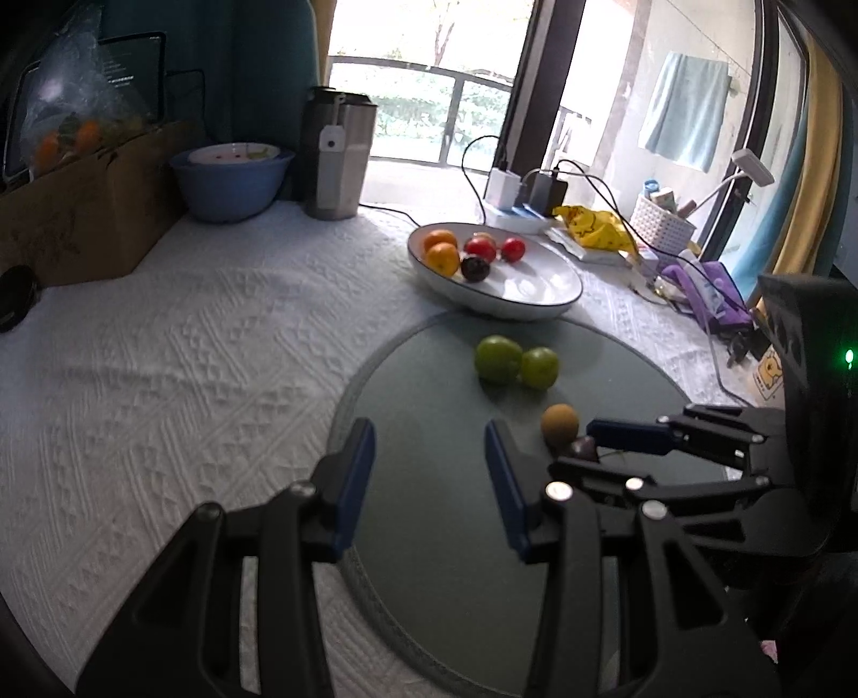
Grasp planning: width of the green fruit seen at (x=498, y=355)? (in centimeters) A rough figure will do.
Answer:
~3 centimeters
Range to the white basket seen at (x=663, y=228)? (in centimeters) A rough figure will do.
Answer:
~42 centimeters
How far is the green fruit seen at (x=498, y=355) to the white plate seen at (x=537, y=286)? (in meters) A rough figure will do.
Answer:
~0.15 meters
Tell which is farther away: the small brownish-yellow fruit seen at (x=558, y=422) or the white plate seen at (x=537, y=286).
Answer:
the white plate
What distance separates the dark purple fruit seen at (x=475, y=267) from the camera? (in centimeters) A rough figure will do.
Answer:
~28 centimeters
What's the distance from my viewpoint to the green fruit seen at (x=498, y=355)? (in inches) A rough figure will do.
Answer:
~8 inches
